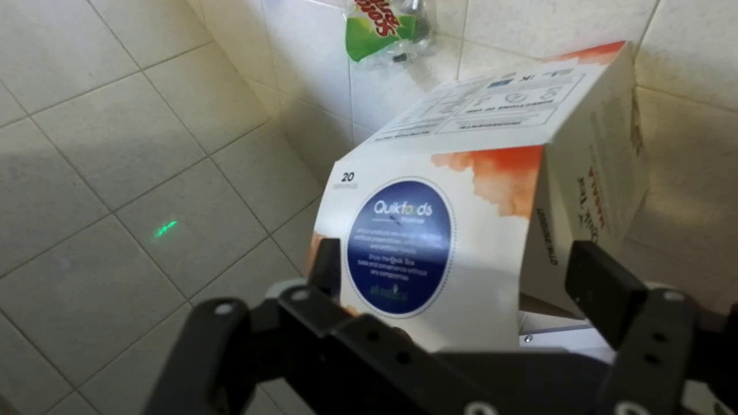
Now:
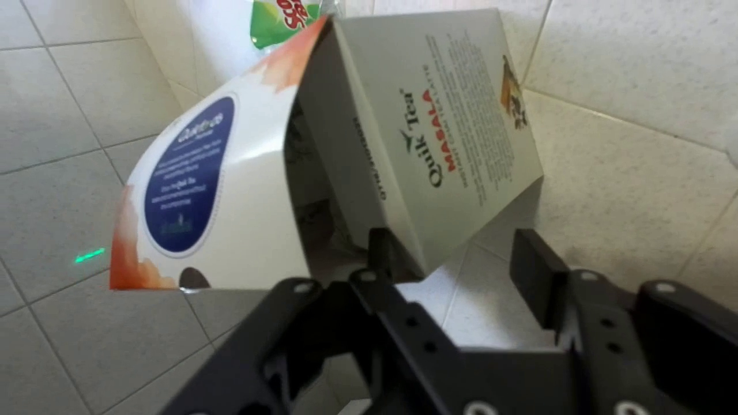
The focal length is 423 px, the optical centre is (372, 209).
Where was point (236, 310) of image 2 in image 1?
hidden
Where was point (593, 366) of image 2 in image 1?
on the gripper
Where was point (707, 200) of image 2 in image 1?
out of view
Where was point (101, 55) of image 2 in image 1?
[186, 67]
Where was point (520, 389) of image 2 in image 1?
on the gripper
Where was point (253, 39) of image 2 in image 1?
[350, 52]
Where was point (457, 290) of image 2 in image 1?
hidden
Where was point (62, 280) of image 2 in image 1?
[207, 276]
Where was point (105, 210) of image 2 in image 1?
[224, 211]
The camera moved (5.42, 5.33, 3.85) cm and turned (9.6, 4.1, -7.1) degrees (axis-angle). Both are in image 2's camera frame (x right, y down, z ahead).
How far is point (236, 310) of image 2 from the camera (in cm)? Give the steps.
Same point in image 1: hidden, so can't triangulate
Depth by eye: about 45.0 cm
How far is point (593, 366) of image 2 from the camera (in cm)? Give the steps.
Same point in image 1: it moves with the camera, so can't triangulate
Depth by eye: about 7.9 cm
